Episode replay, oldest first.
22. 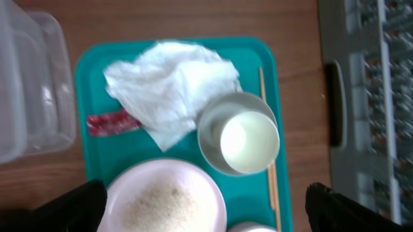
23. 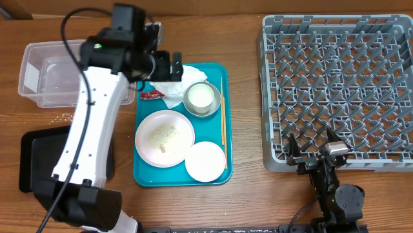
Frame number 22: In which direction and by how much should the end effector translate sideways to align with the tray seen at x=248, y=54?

Right by 68 mm.

